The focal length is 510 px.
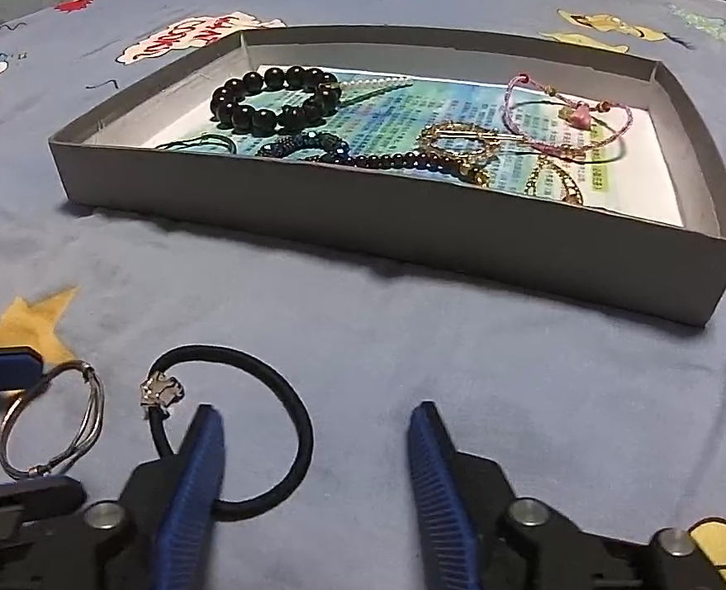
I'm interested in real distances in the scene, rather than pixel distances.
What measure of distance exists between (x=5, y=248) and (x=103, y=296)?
0.08 metres

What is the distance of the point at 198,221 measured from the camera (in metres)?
0.20

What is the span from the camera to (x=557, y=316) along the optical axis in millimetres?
150

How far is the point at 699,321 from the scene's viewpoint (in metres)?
0.14

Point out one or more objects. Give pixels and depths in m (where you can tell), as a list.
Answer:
- black band [236,423]
- shallow grey tray [401,233]: 0.166 m

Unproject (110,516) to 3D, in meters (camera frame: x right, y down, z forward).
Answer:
(-0.041, 0.037, 0.071)

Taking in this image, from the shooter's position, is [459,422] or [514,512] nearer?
[514,512]

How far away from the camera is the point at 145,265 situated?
0.18 meters

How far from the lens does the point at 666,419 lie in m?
0.12

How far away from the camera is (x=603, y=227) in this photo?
0.14m

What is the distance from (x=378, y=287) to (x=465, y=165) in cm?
8.2

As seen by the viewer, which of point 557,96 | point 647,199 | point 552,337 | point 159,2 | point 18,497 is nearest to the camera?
point 18,497

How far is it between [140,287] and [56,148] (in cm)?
9.8

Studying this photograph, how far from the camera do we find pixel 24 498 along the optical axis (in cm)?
10.5

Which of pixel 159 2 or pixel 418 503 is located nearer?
pixel 418 503

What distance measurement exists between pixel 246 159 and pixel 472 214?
78 millimetres

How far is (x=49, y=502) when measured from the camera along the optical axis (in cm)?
11.0

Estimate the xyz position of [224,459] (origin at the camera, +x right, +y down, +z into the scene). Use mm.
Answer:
(-35, 43, 123)
